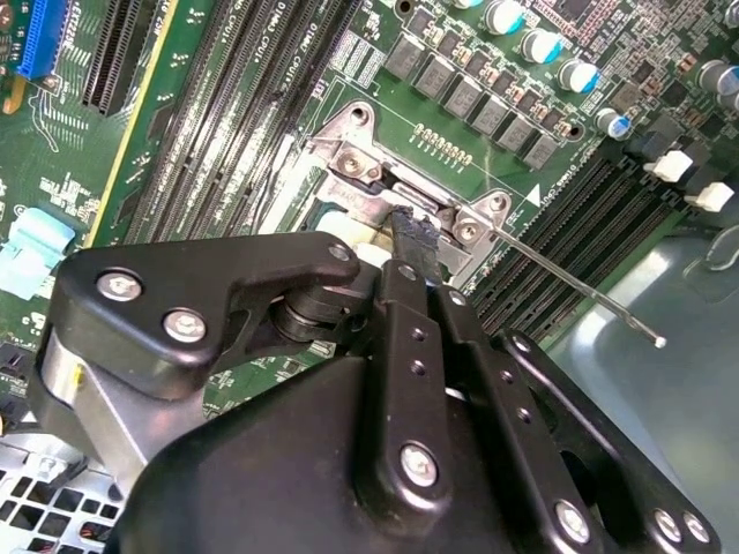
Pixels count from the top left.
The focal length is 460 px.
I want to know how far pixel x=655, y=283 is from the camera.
Approximately 0.169 m.
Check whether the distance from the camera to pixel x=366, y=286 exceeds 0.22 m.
Nope.
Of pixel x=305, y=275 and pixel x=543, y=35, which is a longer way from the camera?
Pixel x=543, y=35.
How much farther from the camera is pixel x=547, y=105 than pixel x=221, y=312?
Approximately 0.065 m.
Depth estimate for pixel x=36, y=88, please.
Approximately 0.135 m.
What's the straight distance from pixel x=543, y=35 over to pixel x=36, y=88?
Approximately 0.147 m.
